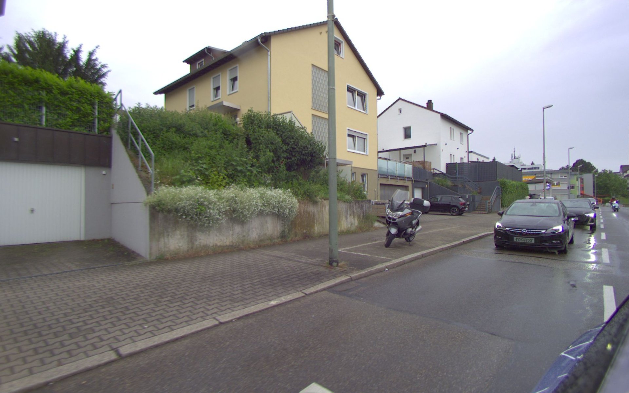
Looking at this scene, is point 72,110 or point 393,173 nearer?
point 72,110

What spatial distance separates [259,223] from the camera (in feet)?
30.2

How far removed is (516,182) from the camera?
33.7 metres

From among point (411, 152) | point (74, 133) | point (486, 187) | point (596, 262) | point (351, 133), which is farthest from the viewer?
point (411, 152)

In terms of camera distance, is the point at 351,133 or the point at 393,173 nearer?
the point at 351,133

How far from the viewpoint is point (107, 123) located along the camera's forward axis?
440 inches

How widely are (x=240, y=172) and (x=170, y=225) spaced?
2.76 metres

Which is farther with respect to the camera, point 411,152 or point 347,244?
point 411,152

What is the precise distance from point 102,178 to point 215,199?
5.31m

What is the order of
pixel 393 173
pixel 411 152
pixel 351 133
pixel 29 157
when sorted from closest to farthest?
pixel 29 157 < pixel 351 133 < pixel 393 173 < pixel 411 152

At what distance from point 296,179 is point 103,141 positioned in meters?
6.39

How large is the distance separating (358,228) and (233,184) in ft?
17.9

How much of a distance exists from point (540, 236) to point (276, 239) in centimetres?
715

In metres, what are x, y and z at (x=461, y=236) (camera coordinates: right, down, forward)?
(5.14, 1.44, 11.09)

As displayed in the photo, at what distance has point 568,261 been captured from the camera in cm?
755

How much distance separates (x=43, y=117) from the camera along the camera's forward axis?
9.94m

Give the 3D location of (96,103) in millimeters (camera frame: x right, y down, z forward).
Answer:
(-7205, -2873, 10951)

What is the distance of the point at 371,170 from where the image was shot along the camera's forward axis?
901 inches

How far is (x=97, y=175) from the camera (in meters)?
10.5

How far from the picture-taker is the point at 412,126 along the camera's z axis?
3477 centimetres

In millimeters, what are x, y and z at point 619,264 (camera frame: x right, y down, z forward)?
(6835, 1530, 7185)

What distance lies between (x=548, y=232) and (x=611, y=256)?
4.55 ft

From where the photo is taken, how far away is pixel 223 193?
8129 millimetres
